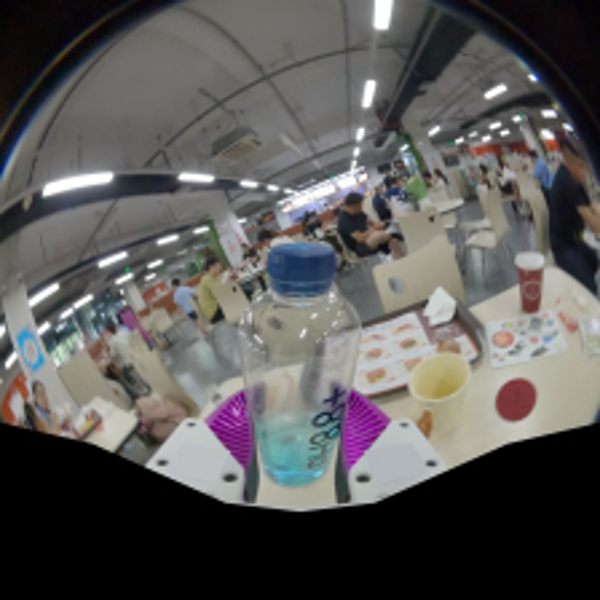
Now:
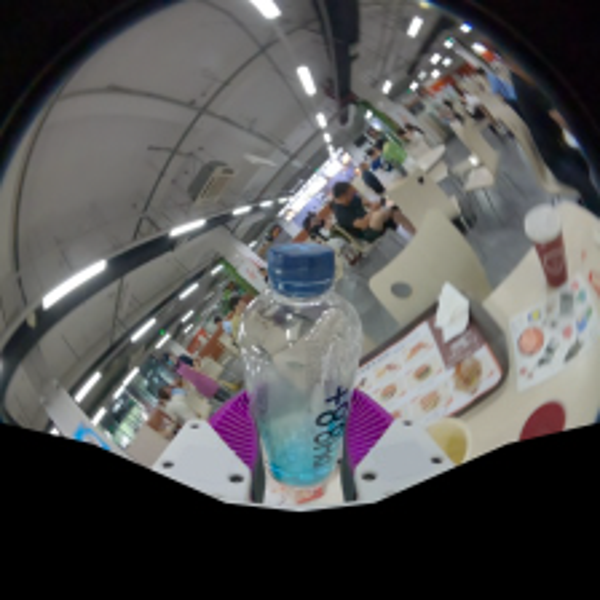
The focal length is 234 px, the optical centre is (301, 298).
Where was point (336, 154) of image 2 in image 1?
[355, 170]
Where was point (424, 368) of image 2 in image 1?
[410, 341]
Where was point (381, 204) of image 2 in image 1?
[383, 228]
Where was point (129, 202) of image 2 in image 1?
[157, 131]
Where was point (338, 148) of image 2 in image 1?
[360, 166]
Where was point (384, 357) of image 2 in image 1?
[371, 330]
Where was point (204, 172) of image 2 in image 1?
[236, 134]
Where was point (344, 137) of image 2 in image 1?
[370, 158]
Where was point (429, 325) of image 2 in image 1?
[417, 314]
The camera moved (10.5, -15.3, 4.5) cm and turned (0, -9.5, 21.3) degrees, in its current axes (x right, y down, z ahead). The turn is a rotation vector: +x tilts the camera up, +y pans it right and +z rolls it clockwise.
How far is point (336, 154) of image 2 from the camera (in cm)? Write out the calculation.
Match in image 1: (355, 170)
Lens distortion: too large to triangulate
Depth by eye ≈ 621.5 cm
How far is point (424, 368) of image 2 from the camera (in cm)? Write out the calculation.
Match in image 1: (410, 341)
Lens distortion: too large to triangulate
Depth by eye ≈ 40.8 cm
